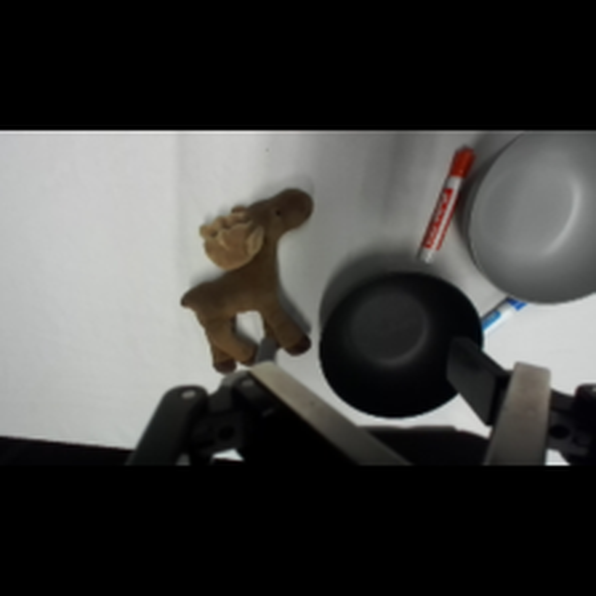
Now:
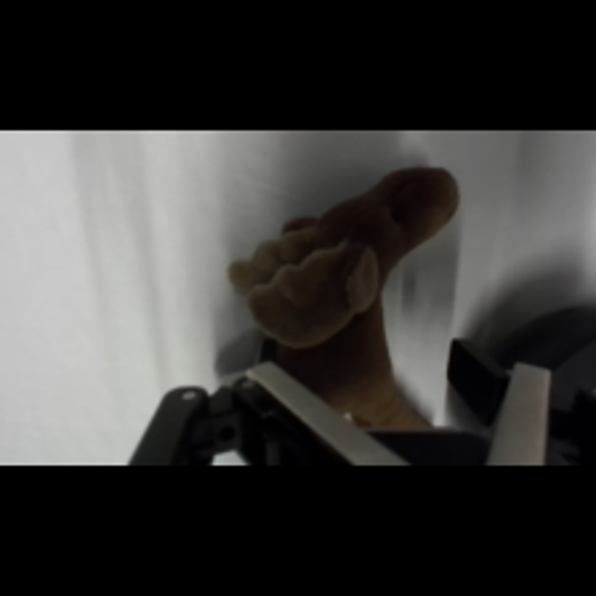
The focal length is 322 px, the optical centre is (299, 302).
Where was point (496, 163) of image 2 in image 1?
[348, 190]
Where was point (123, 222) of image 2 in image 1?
[149, 195]
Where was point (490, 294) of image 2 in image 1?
[344, 261]
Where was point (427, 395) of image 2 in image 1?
[307, 315]
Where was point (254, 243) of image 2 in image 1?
[217, 216]
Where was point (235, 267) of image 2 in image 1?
[204, 227]
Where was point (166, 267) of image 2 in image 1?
[169, 223]
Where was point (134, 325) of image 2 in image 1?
[148, 253]
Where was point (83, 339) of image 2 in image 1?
[120, 257]
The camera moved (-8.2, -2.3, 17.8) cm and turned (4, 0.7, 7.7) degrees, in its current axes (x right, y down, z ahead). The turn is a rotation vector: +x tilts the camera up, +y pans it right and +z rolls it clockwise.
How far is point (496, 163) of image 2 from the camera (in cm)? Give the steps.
Match in image 1: (348, 190)
Lens distortion: small
Corrected for the turn = (348, 190) rotated by (-4, -0.7, -7.7) degrees = (329, 210)
Shift in x = 329 - 496 = -167 px
Pixels from centre = 329 - 299 = 30 px
Depth = (focal length · move right - pixels from centre · move ahead) / shift = (322 · (-8.2) - 30 · 17.8) / (-167) = (-2640.4 - 534) / (-167) = -3174.4 / (-167) = 19.0 cm
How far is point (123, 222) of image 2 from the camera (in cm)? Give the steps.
Match in image 1: (149, 195)
Lens distortion: small
Corrected for the turn = (149, 195) rotated by (-4, -0.7, -7.7) degrees = (136, 240)
Shift in y = 240 - 222 = 18 px
Pixels from centre = 240 - 302 = -62 px
Depth = (focal length · move down - pixels from centre · move ahead) / shift = (322 · (-2.3) - (-62) · 17.8) / 18 = (-740.6 - (-1103.6)) / 18 = 363 / 18 = 20.2 cm
